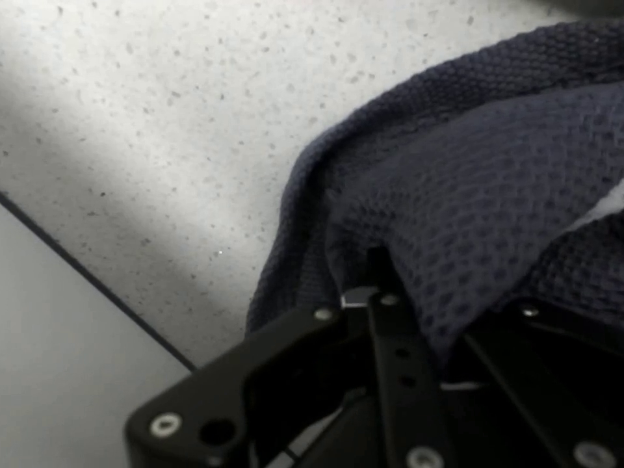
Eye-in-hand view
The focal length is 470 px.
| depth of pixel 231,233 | 9 inches |
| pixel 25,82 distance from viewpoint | 8 inches |
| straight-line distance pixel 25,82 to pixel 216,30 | 4 inches |
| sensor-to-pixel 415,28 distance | 6 inches |
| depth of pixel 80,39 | 7 inches |
